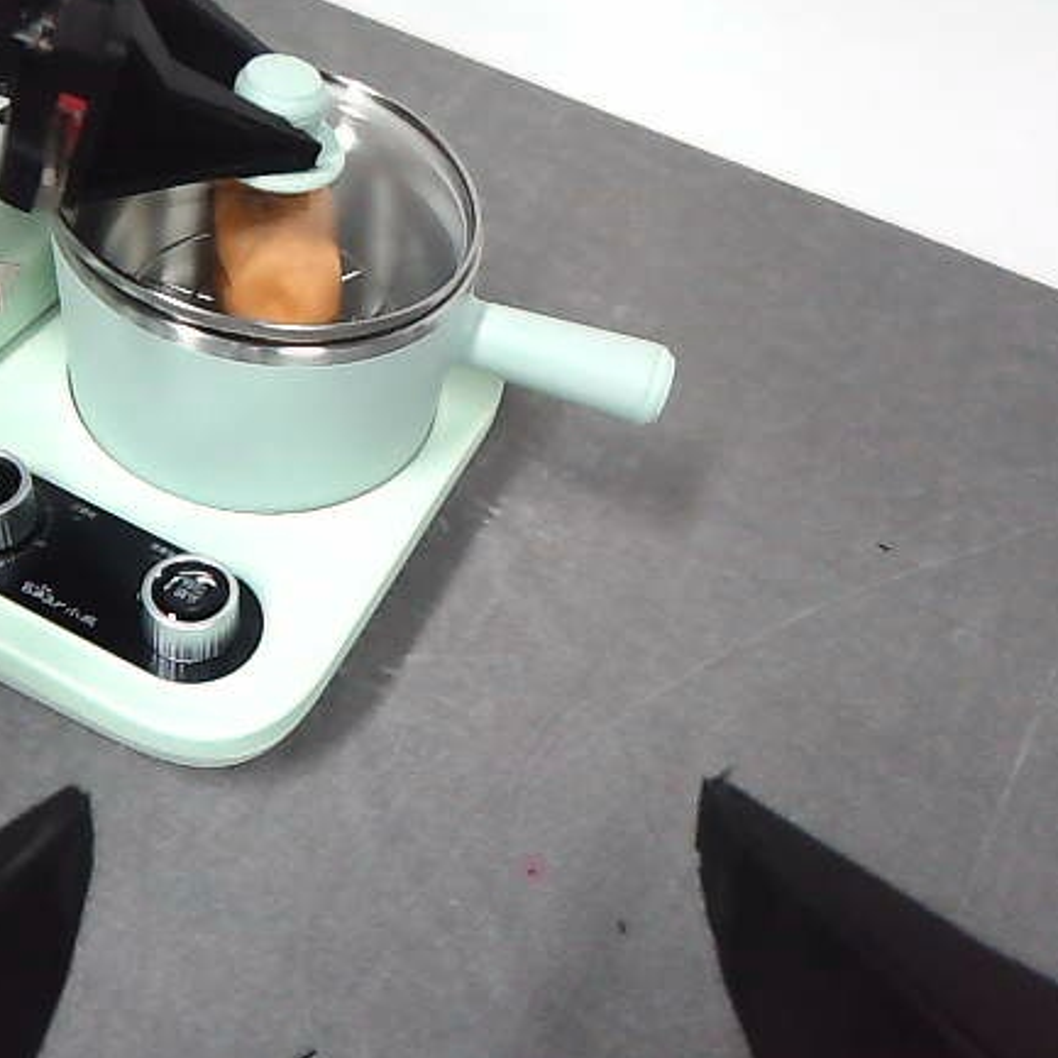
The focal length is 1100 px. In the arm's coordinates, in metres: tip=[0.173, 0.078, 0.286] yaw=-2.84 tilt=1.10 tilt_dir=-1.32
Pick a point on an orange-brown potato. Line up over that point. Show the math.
Orange-brown potato: pixel (282, 252)
Going straight down, the gripper lands: below the picture
Error right in the picture ≈ -0.030 m
Error up in the picture ≈ 0.287 m
Picture right, in the arm's axes = (cos(yaw), sin(yaw)) = (cos(-2.84), sin(-2.84)) = (-0.955, -0.297)
Picture up, in the arm's axes = (-sin(yaw), cos(yaw)) = (0.297, -0.955)
Move = error right · picture right + error up · picture up = -0.030 · (-0.955, -0.297) + 0.287 · (0.297, -0.955) = (0.114, -0.265) m
Goal = tip + move = (0.173, 0.078) + (0.114, -0.265) = (0.287, -0.187) m
Distance to move = √(0.114² + (-0.265)²) = 0.288 m
Lined up already (within 0.02 m)? 0.288 ≥ 0.02, so no
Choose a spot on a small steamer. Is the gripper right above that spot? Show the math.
Small steamer: pixel (250, 401)
Going straight down, the gripper lands: below the picture
Error right in the picture ≈ -0.036 m
Error up in the picture ≈ 0.230 m
Picture right, in the arm's axes = (cos(yaw), sin(yaw)) = (cos(-2.84), sin(-2.84)) = (-0.955, -0.297)
Picture up, in the arm's axes = (-sin(yaw), cos(yaw)) = (0.297, -0.955)
Move = error right · picture right + error up · picture up = -0.036 · (-0.955, -0.297) + 0.230 · (0.297, -0.955) = (0.103, -0.209) m
Goal = tip + move = (0.173, 0.078) + (0.103, -0.209) = (0.276, -0.131) m
Distance to move = √(0.103² + (-0.209)²) = 0.233 m
Lined up (within 0.02 m)? 0.233 ≥ 0.02, so no
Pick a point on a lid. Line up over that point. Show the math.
Lid: pixel (409, 206)
Going straight down, the gripper lands: below the picture
Error right in the picture ≈ 0.016 m
Error up in the picture ≈ 0.328 m
Picture right, in the arm's axes = (cos(yaw), sin(yaw)) = (cos(-2.84), sin(-2.84)) = (-0.955, -0.297)
Picture up, in the arm's axes = (-sin(yaw), cos(yaw)) = (0.297, -0.955)
Move = error right · picture right + error up · picture up = 0.016 · (-0.955, -0.297) + 0.328 · (0.297, -0.955) = (0.082, -0.318) m
Goal = tip + move = (0.173, 0.078) + (0.082, -0.318) = (0.255, -0.240) m
Distance to move = √(0.082² + (-0.318)²) = 0.328 m
Lined up already (within 0.02 m)? 0.328 ≥ 0.02, so no
